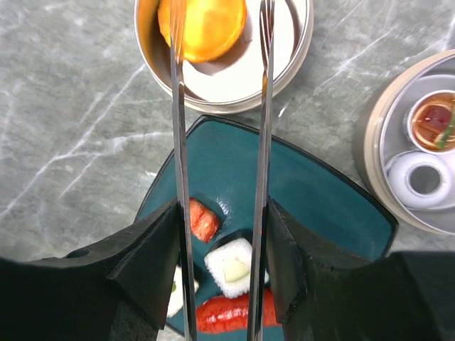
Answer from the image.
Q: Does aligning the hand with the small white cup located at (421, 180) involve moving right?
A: Yep.
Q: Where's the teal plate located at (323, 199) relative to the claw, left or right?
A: Hmm, right.
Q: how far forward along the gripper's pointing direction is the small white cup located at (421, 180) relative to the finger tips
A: About 3 cm.
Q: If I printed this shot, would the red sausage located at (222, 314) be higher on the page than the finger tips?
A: Nope.
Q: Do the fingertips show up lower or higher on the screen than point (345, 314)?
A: The fingertips are higher in the photo.
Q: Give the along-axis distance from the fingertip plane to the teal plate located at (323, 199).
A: The teal plate located at (323, 199) is 4 cm ahead.
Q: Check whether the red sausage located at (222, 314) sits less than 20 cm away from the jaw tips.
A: Yep.
